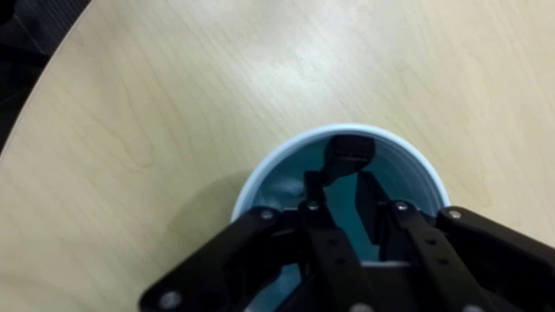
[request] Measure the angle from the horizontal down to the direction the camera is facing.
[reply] 79°
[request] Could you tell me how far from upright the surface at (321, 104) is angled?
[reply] 90°
